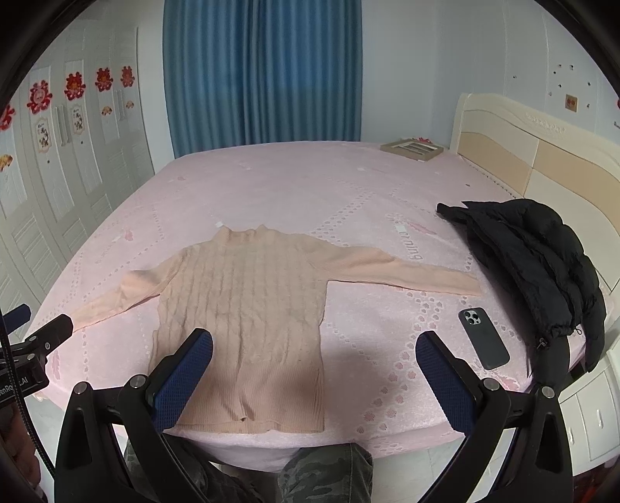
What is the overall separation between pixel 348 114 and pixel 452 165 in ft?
3.793

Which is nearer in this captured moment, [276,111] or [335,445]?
[335,445]

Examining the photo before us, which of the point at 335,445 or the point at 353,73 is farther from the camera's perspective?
the point at 353,73

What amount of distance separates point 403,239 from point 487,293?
0.275 metres

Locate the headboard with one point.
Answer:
(543,154)

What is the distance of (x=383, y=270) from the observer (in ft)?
1.742

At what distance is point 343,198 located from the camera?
0.818m

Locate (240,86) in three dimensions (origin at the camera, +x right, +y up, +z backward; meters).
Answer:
(-0.672, 1.636, -1.671)

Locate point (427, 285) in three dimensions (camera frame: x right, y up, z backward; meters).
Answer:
(0.255, -0.049, -0.491)

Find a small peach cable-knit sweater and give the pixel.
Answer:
(247, 310)

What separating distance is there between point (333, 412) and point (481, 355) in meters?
0.286

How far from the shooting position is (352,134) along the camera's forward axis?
2045 millimetres

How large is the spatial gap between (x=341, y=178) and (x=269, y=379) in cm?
85.9

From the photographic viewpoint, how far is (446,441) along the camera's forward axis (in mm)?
273

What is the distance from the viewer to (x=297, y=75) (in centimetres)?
165.0

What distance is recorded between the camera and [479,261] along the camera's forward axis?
0.554 m

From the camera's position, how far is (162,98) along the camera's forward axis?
162.6 cm

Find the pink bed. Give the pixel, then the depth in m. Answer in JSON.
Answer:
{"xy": [310, 186], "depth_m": 0.903}

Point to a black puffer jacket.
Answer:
(534, 266)

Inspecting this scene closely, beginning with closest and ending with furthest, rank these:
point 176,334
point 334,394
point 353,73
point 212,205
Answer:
point 334,394
point 176,334
point 212,205
point 353,73

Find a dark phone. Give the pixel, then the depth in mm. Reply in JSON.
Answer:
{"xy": [482, 337], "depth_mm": 365}

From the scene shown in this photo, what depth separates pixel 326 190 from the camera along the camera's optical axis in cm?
86.8
